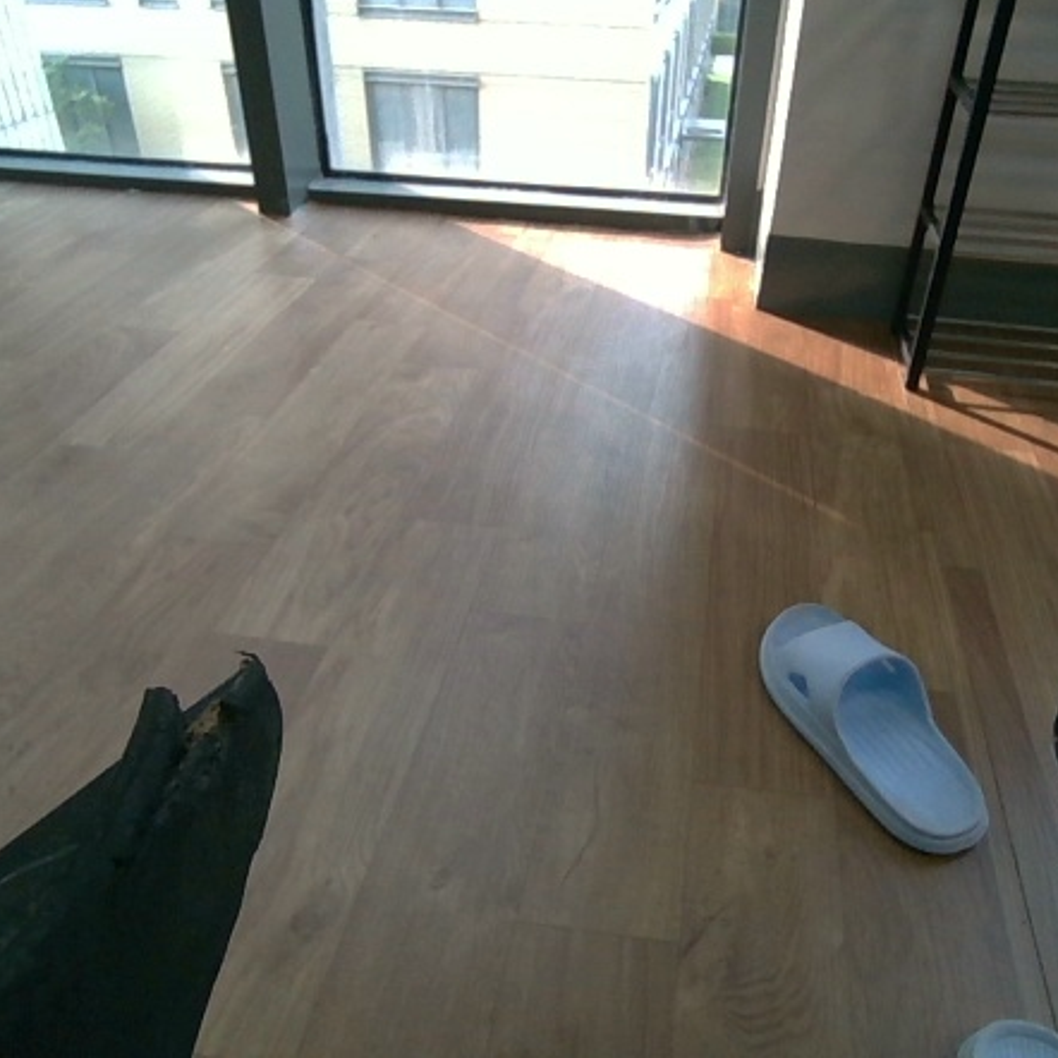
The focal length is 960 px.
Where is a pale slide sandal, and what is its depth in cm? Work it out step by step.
Location: (853, 697)
Edges: (781, 614), (980, 839)
Size in the image = √((980 - 781)² + (839 - 614)²) = 300 px
True size ≈ 22.5 cm
Distance from the camera = focal length × true size / size in the image = 960 × 22.5 / 300 = 72.0 cm
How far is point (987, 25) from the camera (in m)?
1.211
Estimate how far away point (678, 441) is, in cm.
109.1
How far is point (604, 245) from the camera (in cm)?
160.6
